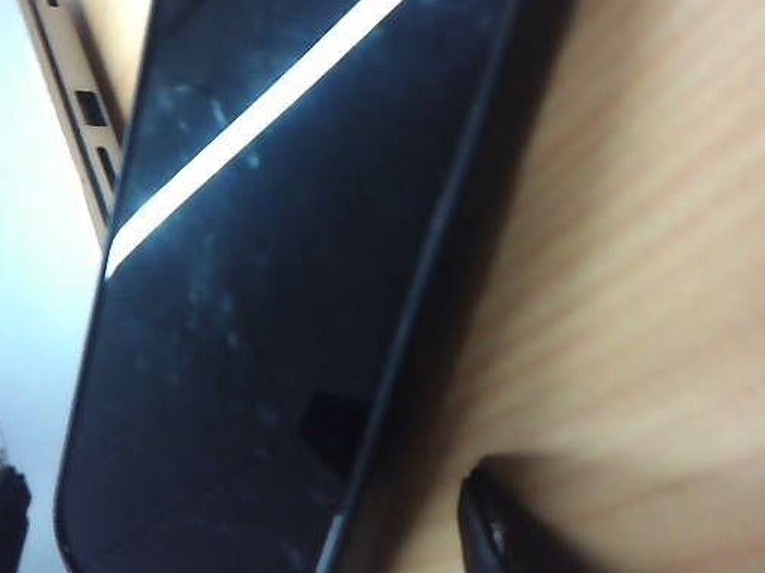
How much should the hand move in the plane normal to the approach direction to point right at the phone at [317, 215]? right 0.9 cm and up 3.0 cm
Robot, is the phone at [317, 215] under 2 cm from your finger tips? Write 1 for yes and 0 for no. 0
